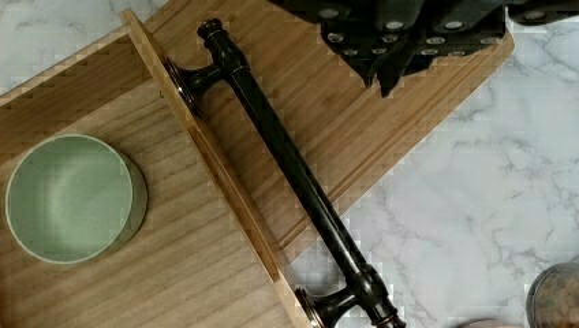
Q: The long dark bar handle near x=294, y=170 — depth?
A. 55.0cm
B. 35.4cm
C. 22.8cm
A: B.
Q: Straight-line distance, the pale green bowl near x=67, y=197 to the long dark bar handle near x=294, y=170?
A. 23.2cm
B. 12.7cm
A: A.
Q: I'd like the distance from the camera to the pale green bowl near x=67, y=197.
A. 29.5cm
B. 41.5cm
A: B.
Q: Estimate depth: the spot at x=312, y=38.
A. 91.0cm
B. 44.8cm
A: B.
Q: Can you tell how far the spot at x=10, y=282 is from the camera?
A. 41.1cm
B. 19.3cm
A: A.
Q: Give the depth of the spot at x=459, y=175 relative to the camera.
A. 175.0cm
B. 87.7cm
C. 22.0cm
D. 43.9cm
A: D.
Q: I want to know how far the spot at x=138, y=190 is from the camera.
A. 153.1cm
B. 76.5cm
C. 19.1cm
D. 38.3cm
A: D.
Q: From the camera, how far is the spot at x=518, y=272?
A. 241.6cm
B. 75.5cm
C. 135.1cm
D. 42.2cm
A: D.
